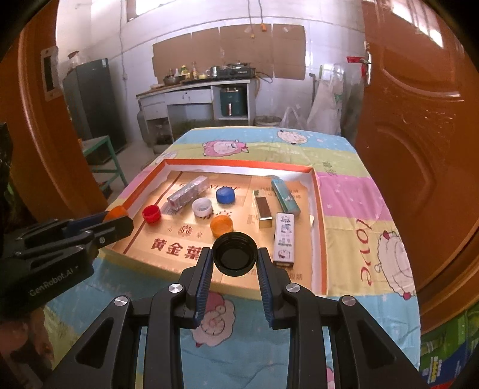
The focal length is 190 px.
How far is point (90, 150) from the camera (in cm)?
106.7
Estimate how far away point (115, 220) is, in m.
0.130
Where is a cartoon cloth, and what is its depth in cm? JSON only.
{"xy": [233, 350], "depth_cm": 13.8}
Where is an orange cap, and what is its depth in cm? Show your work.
Location: (221, 223)
Opposite edges: (211, 229), (231, 220)
Size in the image = sqrt((231 - 211)^2 + (229 - 220)^2) = 22 px
Actual size: about 3.0 cm
Depth = focal length * actual size / size in the image = 190 * 3.0 / 22 = 25.9 cm
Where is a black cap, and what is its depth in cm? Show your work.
Location: (235, 250)
Opposite edges: (234, 231), (234, 276)
Size in the image = 276 - 231 = 45 px
Actual size: about 3.1 cm
Depth = focal length * actual size / size in the image = 190 * 3.1 / 45 = 13.1 cm
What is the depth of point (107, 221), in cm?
12.4
